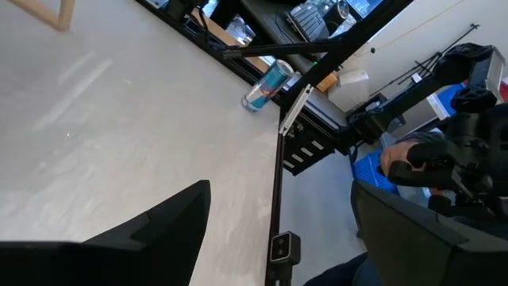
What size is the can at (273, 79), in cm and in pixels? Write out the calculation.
True size ≈ 14.2 cm
Edge pixels: (246, 108), (288, 64)
Size in pixels = √((288 - 246)² + (108 - 64)²) = 61 px
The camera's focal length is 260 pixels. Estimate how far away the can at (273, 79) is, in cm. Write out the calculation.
Distance = focal length × true size / size in pixels = 260 × 14.2 / 61 = 60.5 cm
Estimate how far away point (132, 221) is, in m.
0.070
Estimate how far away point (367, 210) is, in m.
0.091
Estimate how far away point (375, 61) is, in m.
3.283
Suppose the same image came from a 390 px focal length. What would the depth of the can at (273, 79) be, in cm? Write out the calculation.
Distance = focal length × true size / size in pixels = 390 × 14.2 / 61 = 90.8 cm
